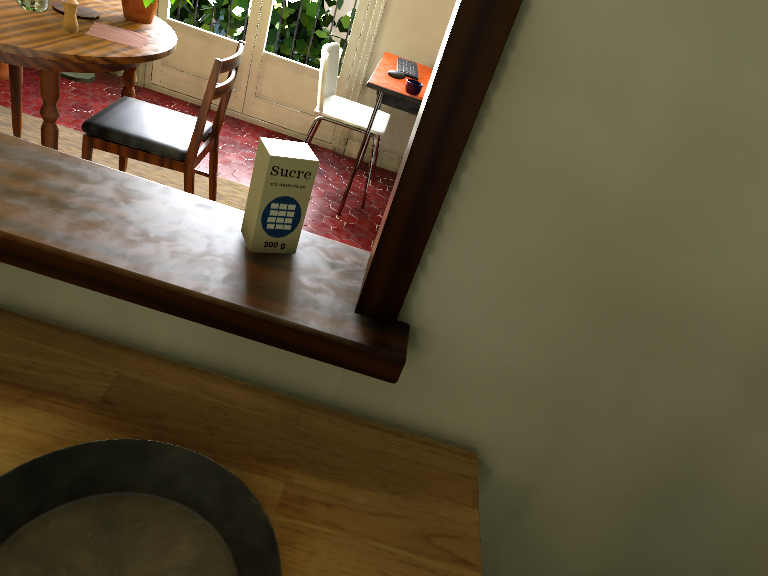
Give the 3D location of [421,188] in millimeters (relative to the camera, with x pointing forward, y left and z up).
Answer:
(608, -38, 101)

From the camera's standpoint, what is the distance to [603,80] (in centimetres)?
55.1

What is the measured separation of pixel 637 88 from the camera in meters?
0.551

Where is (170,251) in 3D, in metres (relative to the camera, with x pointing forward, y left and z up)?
(0.687, 0.245, 0.042)

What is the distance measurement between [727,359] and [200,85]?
3913mm

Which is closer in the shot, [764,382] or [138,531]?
[138,531]

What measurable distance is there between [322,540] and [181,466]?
0.166 m

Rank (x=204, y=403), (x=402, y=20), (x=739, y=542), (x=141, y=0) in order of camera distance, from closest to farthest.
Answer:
(x=204, y=403)
(x=739, y=542)
(x=141, y=0)
(x=402, y=20)

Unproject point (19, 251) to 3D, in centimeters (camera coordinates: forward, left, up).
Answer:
(63.2, 38.5, 3.9)

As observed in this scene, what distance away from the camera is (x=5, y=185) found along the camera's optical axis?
0.696 metres

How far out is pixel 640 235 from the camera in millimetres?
624

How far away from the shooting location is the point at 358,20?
3.655m

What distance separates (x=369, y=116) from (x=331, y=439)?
9.551 feet

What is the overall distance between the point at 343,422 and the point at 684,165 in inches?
19.45

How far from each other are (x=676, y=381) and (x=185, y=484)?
568mm

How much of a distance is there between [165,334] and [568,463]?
554 millimetres

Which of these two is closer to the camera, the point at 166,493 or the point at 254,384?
the point at 166,493

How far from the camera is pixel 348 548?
632mm

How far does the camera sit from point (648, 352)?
2.288ft

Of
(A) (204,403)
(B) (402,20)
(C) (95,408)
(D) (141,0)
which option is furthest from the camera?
(B) (402,20)

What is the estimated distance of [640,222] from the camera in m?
0.617

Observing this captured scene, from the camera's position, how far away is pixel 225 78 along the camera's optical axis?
12.897 feet
